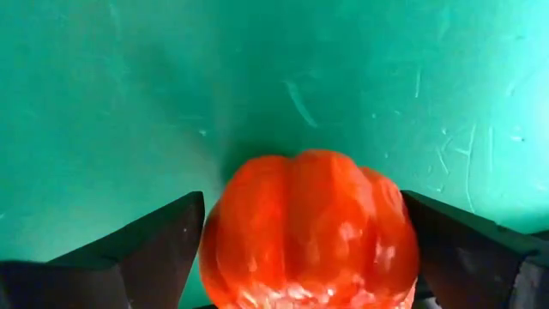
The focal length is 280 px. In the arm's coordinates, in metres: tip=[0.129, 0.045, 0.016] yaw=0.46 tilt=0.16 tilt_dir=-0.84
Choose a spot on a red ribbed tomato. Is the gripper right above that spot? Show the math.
Red ribbed tomato: pixel (310, 232)
Spot straight below the gripper: (306, 202)
Error right in the picture ≈ -0.003 m
Error up in the picture ≈ 0.012 m, ignoring height (the point only appears below the landing spot because of the viewpoint)
Picture right, in the arm's axes = (cos(yaw), sin(yaw)) = (cos(0.46), sin(0.46)) = (0.896, 0.444)
Picture up, in the arm's axes = (-sin(yaw), cos(yaw)) = (-0.444, 0.896)
Move = error right × picture right + error up × picture up = -0.003 × (0.896, 0.444) + 0.012 × (-0.444, 0.896) = (-0.008, 0.009) m
Goal = tip + move = (0.129, 0.045) + (-0.008, 0.009) = (0.121, 0.054) m
Distance to move = √((-0.008)² + 0.009²) = 0.012 m
Lined up (within 0.02 m)? 0.012 < 0.02, so yes
